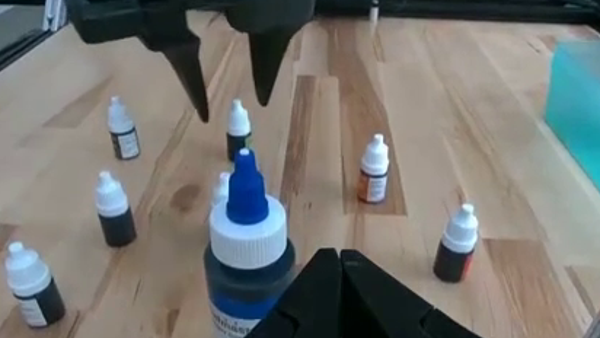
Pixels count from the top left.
Depth check: which is nearer the camera, the surface at column 5, row 216 or the surface at column 211, row 92?
a) the surface at column 211, row 92
b) the surface at column 5, row 216
=> b
does the camera sit more than 80 centimetres from the surface at column 554, row 188
a) No
b) Yes
=> a
Has the surface at column 418, row 115 got more than 23 centimetres of space between it and the camera?
a) Yes
b) No
=> a
